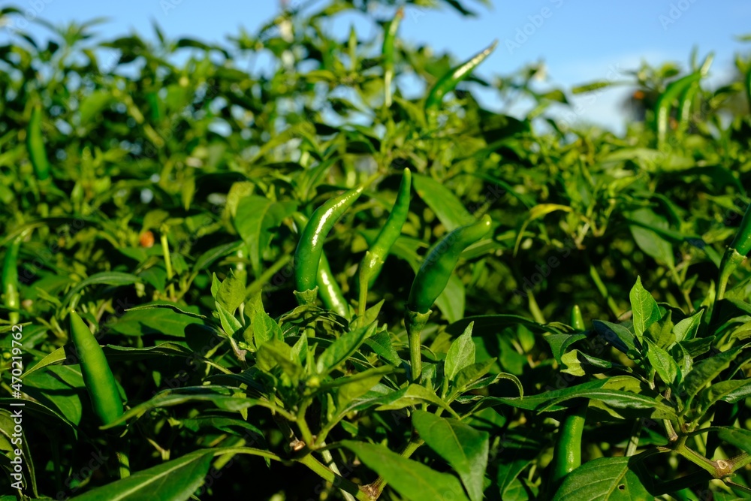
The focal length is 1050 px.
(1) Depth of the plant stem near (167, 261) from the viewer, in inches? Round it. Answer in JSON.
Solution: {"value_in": 26}
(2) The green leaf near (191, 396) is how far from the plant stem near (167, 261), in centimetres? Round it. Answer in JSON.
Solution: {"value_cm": 21}
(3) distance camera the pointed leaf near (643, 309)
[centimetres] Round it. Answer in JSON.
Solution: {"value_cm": 54}
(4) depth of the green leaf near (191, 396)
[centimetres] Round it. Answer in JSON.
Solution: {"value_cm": 46}
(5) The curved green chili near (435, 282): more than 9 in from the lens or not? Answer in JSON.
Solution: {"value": true}
